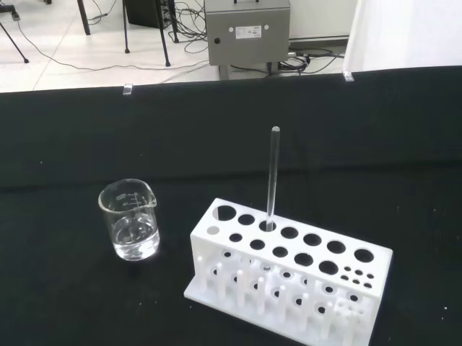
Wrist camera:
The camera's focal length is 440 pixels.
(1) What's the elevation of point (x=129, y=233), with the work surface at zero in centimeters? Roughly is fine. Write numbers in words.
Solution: Five centimetres
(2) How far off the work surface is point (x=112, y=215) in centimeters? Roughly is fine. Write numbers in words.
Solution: Nine centimetres
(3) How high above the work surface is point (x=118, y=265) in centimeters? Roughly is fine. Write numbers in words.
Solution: Zero centimetres
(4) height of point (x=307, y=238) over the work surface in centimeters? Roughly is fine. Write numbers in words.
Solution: Seven centimetres
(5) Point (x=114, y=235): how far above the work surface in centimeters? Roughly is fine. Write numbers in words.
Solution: Five centimetres
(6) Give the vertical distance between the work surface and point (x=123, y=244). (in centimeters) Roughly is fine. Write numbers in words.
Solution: Three centimetres
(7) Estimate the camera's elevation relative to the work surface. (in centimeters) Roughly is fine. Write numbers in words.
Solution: Forty-nine centimetres
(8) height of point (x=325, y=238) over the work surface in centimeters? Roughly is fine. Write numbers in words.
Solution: Nine centimetres
